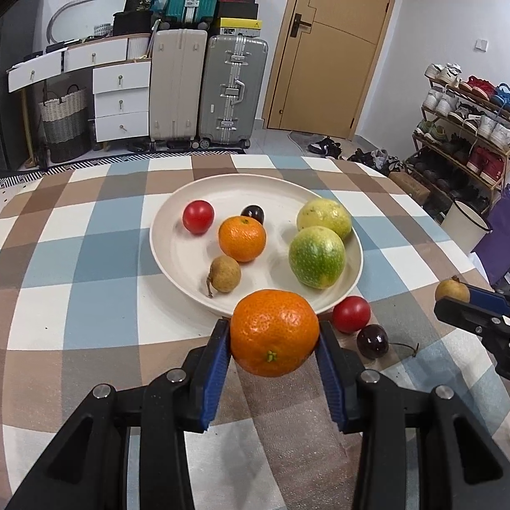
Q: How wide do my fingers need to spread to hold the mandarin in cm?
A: 3.9
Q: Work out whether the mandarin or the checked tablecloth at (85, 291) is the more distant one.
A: checked tablecloth
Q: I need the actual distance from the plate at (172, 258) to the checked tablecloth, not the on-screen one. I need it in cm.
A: 8.6
